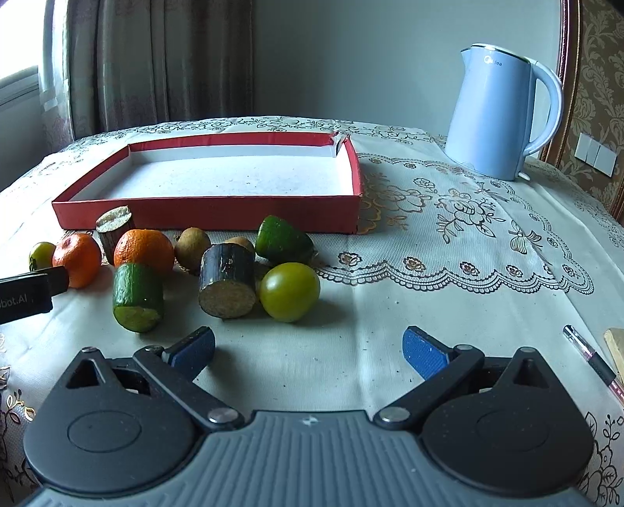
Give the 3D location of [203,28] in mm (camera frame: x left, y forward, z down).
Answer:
(421, 830, -920)

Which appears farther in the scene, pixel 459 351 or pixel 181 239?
pixel 181 239

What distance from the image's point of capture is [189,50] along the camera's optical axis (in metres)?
0.763

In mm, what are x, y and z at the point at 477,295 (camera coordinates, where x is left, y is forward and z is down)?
(-127, 192, 27)

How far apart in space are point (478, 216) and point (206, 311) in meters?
0.291

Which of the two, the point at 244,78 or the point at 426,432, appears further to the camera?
the point at 244,78

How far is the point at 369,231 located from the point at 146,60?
0.925 metres

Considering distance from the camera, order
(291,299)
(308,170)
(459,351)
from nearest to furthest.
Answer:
(459,351)
(291,299)
(308,170)

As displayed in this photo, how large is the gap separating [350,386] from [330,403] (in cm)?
1.4

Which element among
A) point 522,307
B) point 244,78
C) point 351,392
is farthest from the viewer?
point 244,78

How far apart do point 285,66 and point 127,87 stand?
671mm

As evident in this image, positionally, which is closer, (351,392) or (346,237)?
(351,392)

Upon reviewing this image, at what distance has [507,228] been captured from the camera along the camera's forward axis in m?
0.271

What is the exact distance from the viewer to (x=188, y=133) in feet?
1.604

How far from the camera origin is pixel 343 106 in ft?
3.397

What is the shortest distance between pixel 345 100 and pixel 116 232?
106.8 cm

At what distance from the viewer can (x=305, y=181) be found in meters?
0.316

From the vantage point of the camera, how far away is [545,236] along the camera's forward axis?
0.887ft

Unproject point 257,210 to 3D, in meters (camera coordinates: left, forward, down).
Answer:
(0.039, 0.220, -0.037)

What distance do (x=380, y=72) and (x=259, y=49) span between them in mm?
562

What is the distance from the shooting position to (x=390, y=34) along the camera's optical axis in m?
0.786

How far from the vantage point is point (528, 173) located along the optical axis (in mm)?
466

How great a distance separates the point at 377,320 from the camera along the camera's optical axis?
0.565ft
